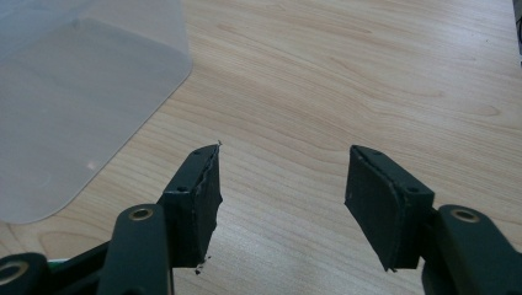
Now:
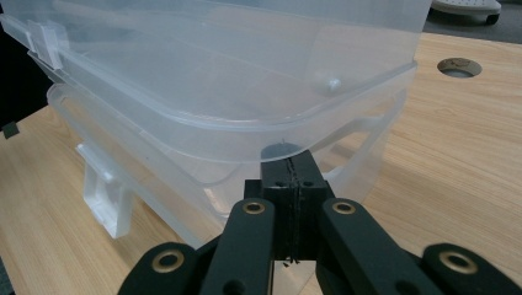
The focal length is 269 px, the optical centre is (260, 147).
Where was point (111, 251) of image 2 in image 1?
out of view
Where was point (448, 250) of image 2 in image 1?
on the gripper
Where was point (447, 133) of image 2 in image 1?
[273, 26]
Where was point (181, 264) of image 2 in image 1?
on the gripper
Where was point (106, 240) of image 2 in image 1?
out of view
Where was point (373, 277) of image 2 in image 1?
on the gripper
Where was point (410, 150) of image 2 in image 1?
[234, 43]
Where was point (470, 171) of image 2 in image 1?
[287, 59]
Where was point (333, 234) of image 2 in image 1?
on the gripper
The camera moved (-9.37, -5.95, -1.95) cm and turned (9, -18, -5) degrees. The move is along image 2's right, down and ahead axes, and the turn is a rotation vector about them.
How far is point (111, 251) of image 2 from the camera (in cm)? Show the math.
Match in image 1: out of view, so can't triangulate
Depth by eye ≈ 25.6 cm
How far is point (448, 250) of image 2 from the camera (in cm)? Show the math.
Match in image 1: it moves with the camera, so can't triangulate
Depth by eye ≈ 6.0 cm
